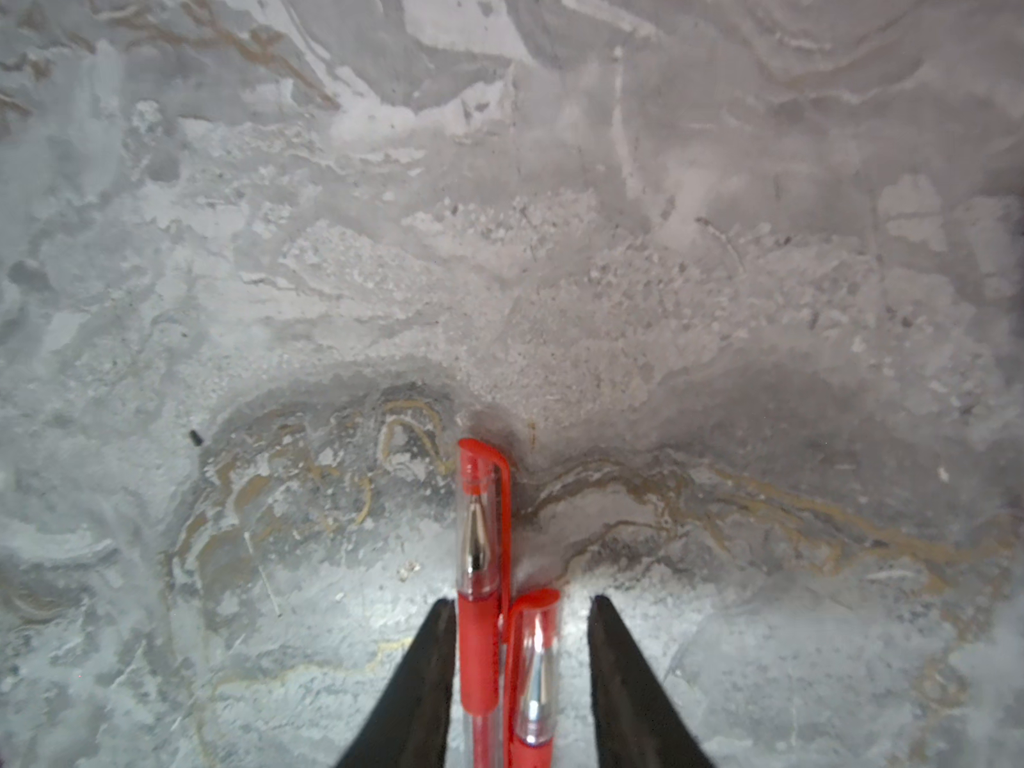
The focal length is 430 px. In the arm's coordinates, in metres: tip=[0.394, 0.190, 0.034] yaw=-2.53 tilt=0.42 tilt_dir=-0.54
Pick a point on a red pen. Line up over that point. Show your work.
Red pen: at (530, 694)
Spot straight below the gripper: (527, 576)
Error right in the picture ~ 0.002 m
Error up in the picture ~ -0.028 m
Picture right, in the arm's axes = (cos(yaw), sin(yaw)) = (cos(-2.53), sin(-2.53)) = (-0.819, -0.574)
Picture up, in the arm's axes = (-sin(yaw), cos(yaw)) = (0.574, -0.819)
Move = error right * picture right + error up * picture up = 0.002 * (-0.819, -0.574) + (-0.028) * (0.574, -0.819) = (-0.018, 0.022) m
Goal = tip + move = (0.394, 0.190) + (-0.018, 0.022) = (0.376, 0.212) m
Distance to move = sqrt((-0.018)**2 + 0.022**2) = 0.028 m
Lined up already (within 0.02 m)? 0.028 >= 0.02, so no
